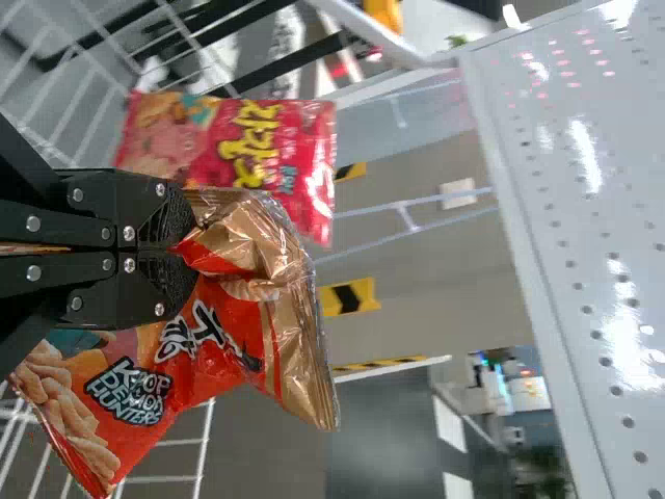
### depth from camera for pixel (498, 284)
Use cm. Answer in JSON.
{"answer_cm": 141.6}

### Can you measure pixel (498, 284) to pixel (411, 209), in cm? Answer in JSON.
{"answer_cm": 44.4}

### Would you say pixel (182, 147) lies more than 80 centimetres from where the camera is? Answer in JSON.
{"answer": false}

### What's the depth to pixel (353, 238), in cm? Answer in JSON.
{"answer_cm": 168.9}

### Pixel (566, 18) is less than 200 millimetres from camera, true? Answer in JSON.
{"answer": false}

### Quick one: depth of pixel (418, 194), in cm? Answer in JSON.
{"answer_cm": 166.1}

